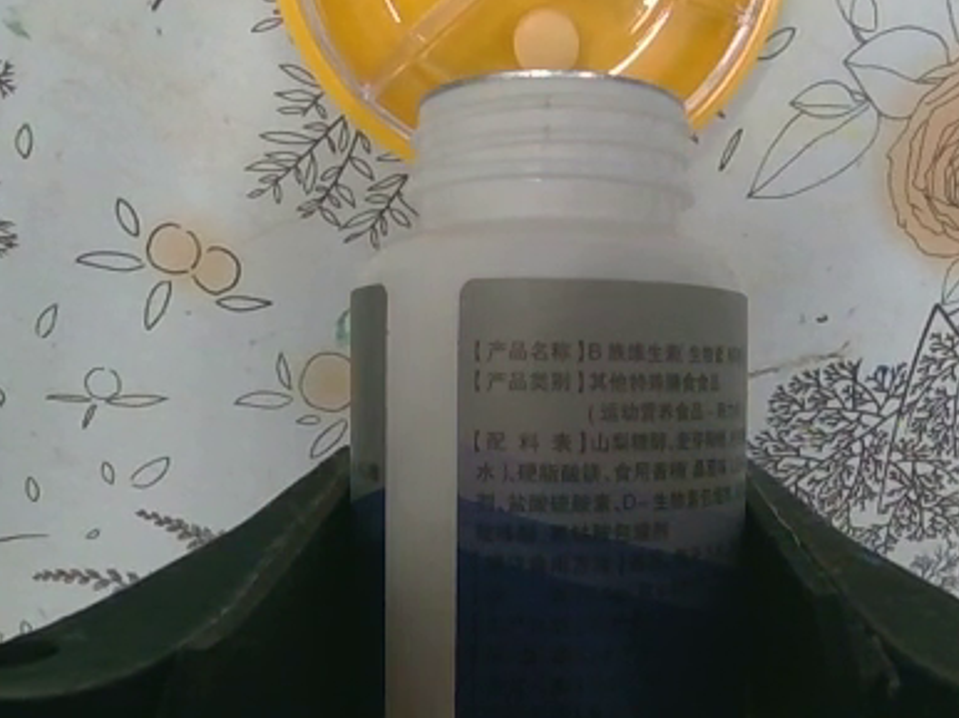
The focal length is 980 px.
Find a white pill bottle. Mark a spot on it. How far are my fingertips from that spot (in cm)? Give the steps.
Where the fingertips would meet: pixel (550, 474), depth: about 14.9 cm
White pill bottle: pixel (547, 341), depth: about 10.2 cm
Ahead = object depth - fingertip depth = 10.2 - 14.9 = -4.7 cm
Right of the fingertips: about 0.0 cm
Down from the fingertips: about -2.0 cm
Straight-line distance = sqrt(ahead^2 + right^2 + down^2) = sqrt((-4.7)^2 + 0.0^2 + (-2.0)^2) = 5.1 cm
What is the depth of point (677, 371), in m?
0.106
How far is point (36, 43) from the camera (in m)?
0.151
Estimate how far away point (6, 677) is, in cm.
6.5
